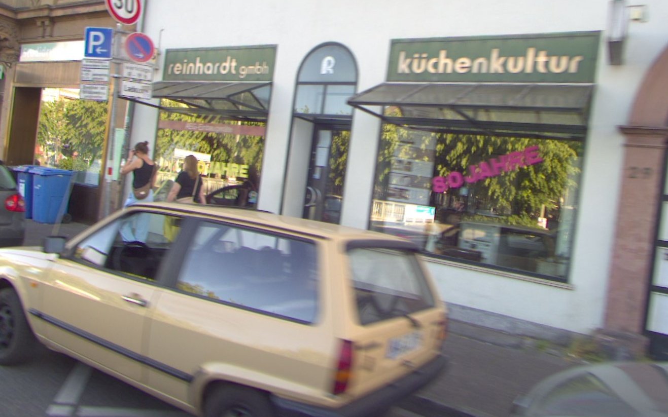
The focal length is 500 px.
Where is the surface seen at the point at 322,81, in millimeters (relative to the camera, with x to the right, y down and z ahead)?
(-186, -2031, 8276)

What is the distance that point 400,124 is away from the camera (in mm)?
7115

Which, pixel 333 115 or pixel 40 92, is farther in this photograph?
pixel 40 92

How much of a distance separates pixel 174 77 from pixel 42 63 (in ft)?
14.5

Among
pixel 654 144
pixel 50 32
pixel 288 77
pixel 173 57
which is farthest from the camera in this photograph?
pixel 50 32

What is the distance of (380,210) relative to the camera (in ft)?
24.4

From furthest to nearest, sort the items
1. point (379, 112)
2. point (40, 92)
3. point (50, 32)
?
point (40, 92) > point (50, 32) > point (379, 112)

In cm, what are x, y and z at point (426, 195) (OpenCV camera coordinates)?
(135, -18, 723)

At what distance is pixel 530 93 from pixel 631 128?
1.14m

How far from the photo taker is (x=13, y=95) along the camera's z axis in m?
12.2

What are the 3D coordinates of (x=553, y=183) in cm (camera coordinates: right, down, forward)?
(489, -54, 1106)

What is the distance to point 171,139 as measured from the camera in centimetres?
987

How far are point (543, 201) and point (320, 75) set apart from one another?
6017mm

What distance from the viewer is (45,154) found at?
43.0ft

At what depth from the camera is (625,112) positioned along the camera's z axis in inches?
217

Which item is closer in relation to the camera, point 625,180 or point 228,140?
point 625,180

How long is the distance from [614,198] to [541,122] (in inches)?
55.2

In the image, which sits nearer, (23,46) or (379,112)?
(379,112)

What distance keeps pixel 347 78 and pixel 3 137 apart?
9.30m

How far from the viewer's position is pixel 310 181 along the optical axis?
8.38 metres

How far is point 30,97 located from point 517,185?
471 inches

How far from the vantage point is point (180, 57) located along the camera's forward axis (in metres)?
9.30

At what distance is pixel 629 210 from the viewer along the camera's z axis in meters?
5.42
